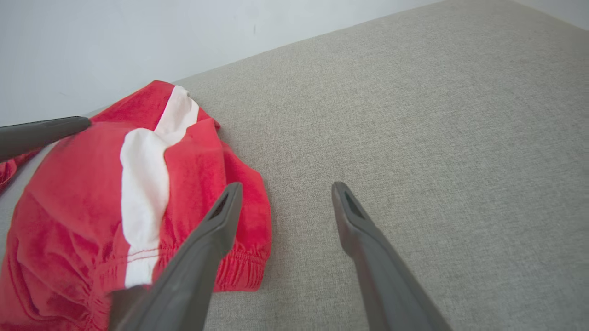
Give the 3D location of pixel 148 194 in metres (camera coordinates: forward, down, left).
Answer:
(0.123, 0.017, 0.079)

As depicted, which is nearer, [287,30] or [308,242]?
[308,242]

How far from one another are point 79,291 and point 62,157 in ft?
0.309

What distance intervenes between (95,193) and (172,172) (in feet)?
0.156

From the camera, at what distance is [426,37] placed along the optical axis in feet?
0.847

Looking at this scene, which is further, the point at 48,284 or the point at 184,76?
the point at 184,76

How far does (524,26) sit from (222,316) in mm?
408

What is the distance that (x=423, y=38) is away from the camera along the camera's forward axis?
259 millimetres

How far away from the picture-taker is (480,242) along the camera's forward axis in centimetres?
12.3

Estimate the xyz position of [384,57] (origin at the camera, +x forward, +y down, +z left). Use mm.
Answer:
(249, -119, -102)

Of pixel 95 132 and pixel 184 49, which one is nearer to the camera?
pixel 95 132

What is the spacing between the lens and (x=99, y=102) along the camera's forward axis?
0.607 m

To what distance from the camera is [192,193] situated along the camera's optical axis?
0.127 metres

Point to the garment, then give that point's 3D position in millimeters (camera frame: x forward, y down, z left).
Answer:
[82,197], at (131, 20, 126)

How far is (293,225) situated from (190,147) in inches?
3.54

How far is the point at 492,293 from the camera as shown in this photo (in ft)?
0.355

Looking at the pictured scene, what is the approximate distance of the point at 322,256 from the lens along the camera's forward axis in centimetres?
14.1

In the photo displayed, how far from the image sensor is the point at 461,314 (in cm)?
10.7
